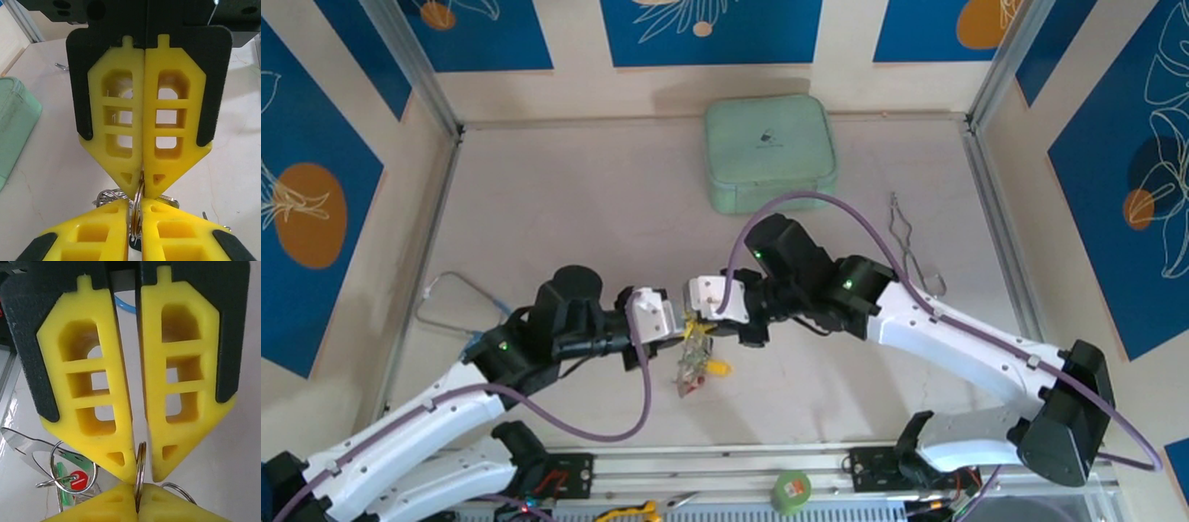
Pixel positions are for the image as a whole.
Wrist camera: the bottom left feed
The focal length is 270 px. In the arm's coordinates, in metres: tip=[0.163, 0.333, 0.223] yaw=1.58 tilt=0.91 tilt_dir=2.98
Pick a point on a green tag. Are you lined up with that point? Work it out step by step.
Green tag: pixel (63, 495)
Spot straight below the gripper: (90, 515)
Error right in the picture ≈ -0.030 m
Error up in the picture ≈ 0.018 m
Picture right, in the arm's axes = (cos(yaw), sin(yaw)) = (cos(1.58), sin(1.58)) = (-0.009, 1.000)
Picture up, in the arm's axes = (-sin(yaw), cos(yaw)) = (-1.000, -0.009)
Move = error right × picture right + error up × picture up = -0.030 × (-0.009, 1.000) + 0.018 × (-1.000, -0.009) = (-0.018, -0.030) m
Target = tip + move = (0.163, 0.333) + (-0.018, -0.030) = (0.145, 0.303) m
Distance to move = √((-0.018)² + (-0.030)²) = 0.035 m
Lined up (within 0.02 m)? 0.035 ≥ 0.02, so no
